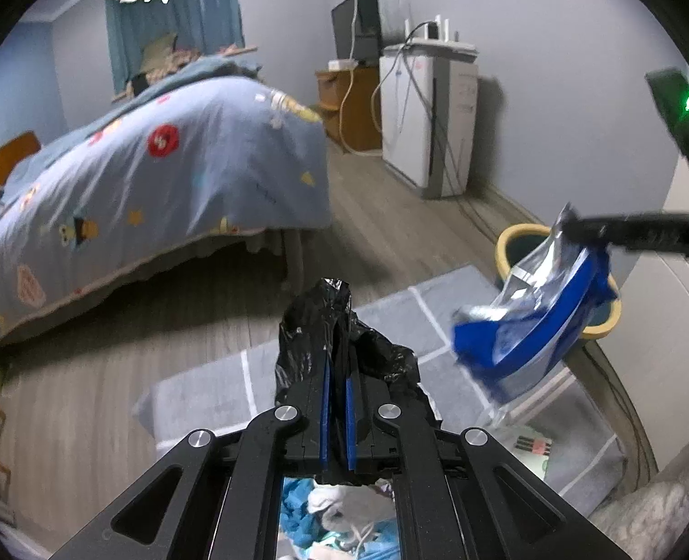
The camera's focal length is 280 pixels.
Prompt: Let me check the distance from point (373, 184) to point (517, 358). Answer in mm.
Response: Best guess: 1132 mm.

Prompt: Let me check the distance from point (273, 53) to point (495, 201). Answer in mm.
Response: Best guess: 2685 mm.

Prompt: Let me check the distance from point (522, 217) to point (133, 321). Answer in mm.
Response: Best guess: 1372 mm.

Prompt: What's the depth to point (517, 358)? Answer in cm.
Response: Depth: 13.6 cm.

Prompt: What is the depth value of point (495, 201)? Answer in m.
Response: The depth is 0.986 m.

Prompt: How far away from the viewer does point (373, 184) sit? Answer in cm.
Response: Roughly 117.0 cm.

